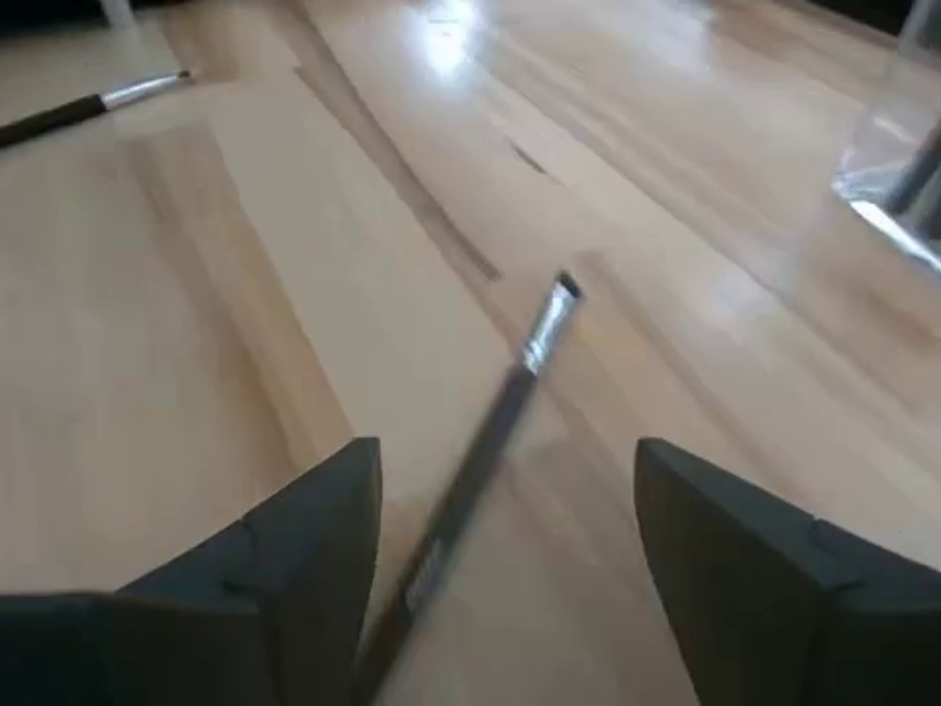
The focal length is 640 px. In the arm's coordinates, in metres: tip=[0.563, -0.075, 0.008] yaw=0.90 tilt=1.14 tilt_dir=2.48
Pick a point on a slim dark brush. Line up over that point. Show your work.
Slim dark brush: pixel (506, 401)
Spot straight below the gripper: (509, 517)
Gap right in the picture ≈ 0.001 m
Gap up in the picture ≈ 0.028 m
Picture right, in the arm's axes = (cos(yaw), sin(yaw)) = (cos(0.90), sin(0.90)) = (0.622, 0.783)
Picture up, in the arm's axes = (-sin(yaw), cos(yaw)) = (-0.783, 0.622)
Move = gap right * picture right + gap up * picture up = 0.001 * (0.622, 0.783) + 0.028 * (-0.783, 0.622) = (-0.021, 0.018) m
Goal = tip + move = (0.563, -0.075) + (-0.021, 0.018) = (0.542, -0.057) m
Distance to move = sqrt((-0.021)^2 + 0.018^2) = 0.028 m
Already lined up (within 0.02 m)? 0.028 >= 0.02, so no
